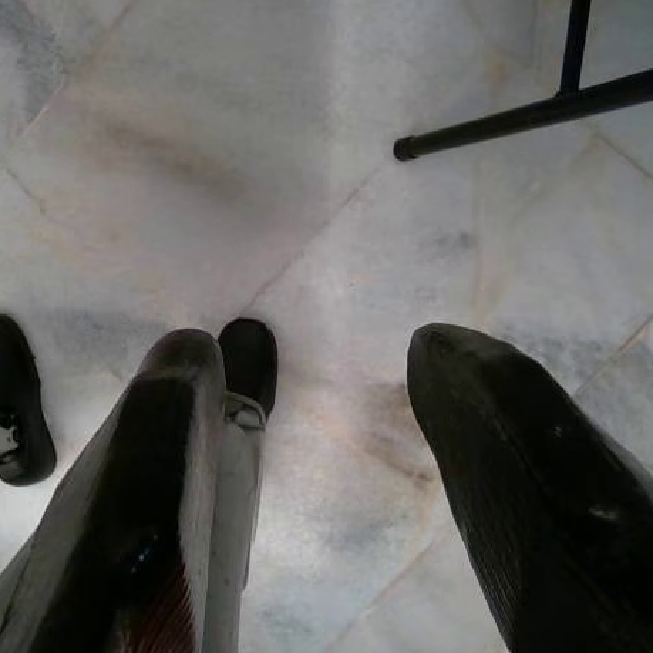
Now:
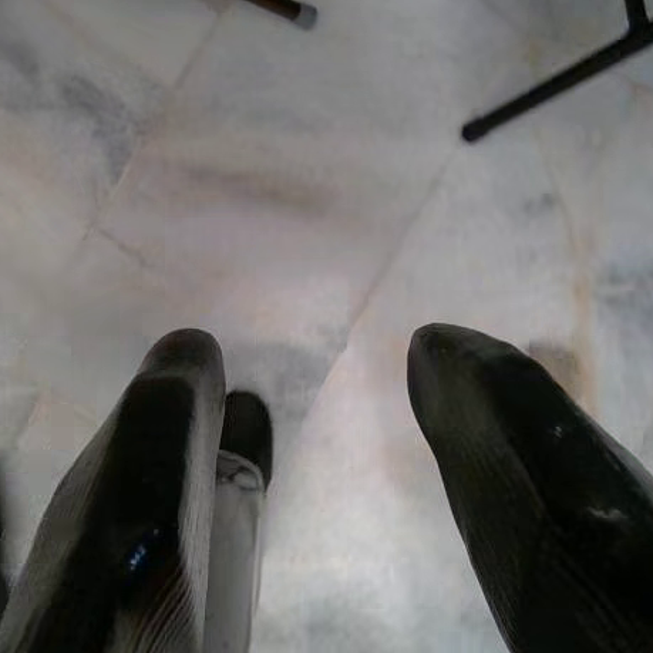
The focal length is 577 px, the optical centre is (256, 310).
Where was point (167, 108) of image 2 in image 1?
[97, 50]
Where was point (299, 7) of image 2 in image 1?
out of view
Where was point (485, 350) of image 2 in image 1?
on the gripper
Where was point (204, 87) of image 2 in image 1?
[140, 35]
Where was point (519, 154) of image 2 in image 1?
[450, 183]
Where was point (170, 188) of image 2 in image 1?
[84, 138]
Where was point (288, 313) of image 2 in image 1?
[174, 294]
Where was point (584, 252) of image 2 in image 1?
[486, 301]
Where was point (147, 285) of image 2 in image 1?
[43, 234]
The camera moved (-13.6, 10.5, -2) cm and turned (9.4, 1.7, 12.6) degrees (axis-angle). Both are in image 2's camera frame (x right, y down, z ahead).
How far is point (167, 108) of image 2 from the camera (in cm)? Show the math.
In image 1: (97, 50)
Lens distortion: small
With the camera's turn undone = (97, 50) rotated by (-9.4, -1.7, -12.6) degrees = (47, 194)
Parallax in x = 47 - 167 = -120 px
Pixels from centre = 47 - 256 = -209 px
Depth = (focal length * move right - pixels from centre * move ahead) / parallax = (577 * (-13.6) - (-209) * (-2)) / (-120) = (-7847.2 - 418) / (-120) = -8265.2 / (-120) = 68.9 cm
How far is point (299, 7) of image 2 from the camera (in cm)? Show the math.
In image 1: out of view, so can't triangulate
Estimated depth ≈ 65.3 cm
